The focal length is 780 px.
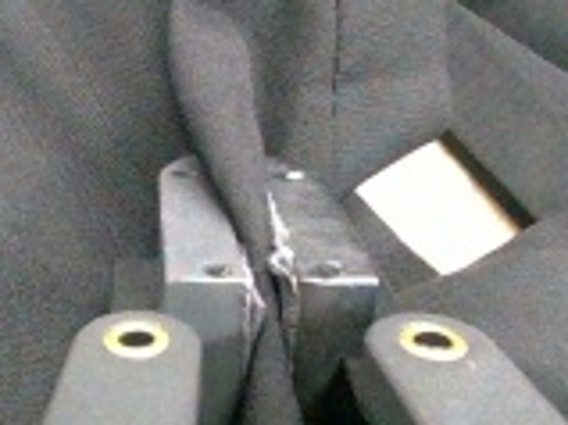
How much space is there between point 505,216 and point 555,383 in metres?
0.05

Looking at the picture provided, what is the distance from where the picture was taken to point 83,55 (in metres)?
0.17

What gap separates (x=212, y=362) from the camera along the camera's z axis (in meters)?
0.09

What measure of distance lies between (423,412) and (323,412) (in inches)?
0.91

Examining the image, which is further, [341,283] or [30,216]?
[30,216]

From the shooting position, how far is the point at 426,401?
69 millimetres

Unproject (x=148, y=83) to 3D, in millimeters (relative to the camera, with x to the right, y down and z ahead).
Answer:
(-31, -29, 170)

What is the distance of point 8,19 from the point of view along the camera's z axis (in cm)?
15.7

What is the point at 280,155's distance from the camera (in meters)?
0.14

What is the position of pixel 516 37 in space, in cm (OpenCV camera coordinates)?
(5.9, -4.6, 21.5)

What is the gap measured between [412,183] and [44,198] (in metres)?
0.08

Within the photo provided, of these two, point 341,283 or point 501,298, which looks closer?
point 341,283

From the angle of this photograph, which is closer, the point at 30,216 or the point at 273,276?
the point at 273,276

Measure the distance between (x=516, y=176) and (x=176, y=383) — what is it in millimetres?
147

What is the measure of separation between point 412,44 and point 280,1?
0.112 feet

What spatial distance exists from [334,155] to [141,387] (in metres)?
0.08

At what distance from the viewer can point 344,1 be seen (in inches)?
5.11

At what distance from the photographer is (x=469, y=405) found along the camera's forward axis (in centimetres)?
6.9

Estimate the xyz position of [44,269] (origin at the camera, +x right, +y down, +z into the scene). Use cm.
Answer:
(-4.7, 1.1, 14.6)

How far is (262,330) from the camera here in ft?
0.28

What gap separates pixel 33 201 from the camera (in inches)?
5.85
